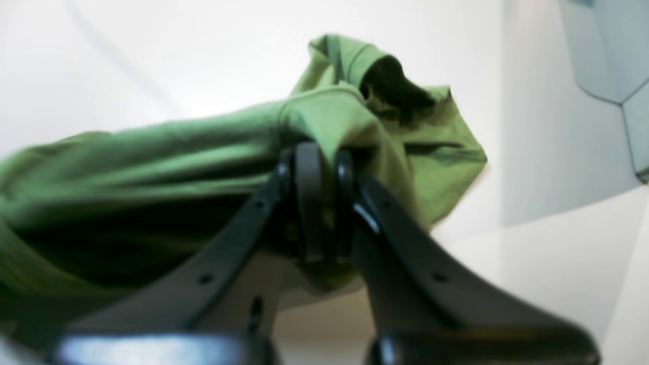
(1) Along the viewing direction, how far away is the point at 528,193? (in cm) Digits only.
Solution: 28.1
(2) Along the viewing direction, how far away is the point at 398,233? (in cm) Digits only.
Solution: 7.1
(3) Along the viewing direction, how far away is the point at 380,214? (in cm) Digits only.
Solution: 7.8
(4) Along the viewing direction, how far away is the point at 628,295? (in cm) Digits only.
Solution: 24.7
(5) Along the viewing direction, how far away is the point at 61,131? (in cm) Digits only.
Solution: 28.5
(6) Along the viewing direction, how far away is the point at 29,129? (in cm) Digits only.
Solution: 28.4
